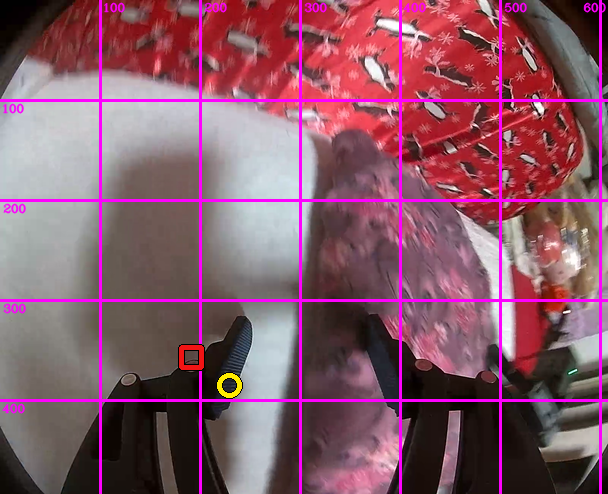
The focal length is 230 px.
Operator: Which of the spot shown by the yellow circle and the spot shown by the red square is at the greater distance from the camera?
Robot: spot shown by the red square
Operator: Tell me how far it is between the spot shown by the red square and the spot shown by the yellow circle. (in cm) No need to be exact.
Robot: 4
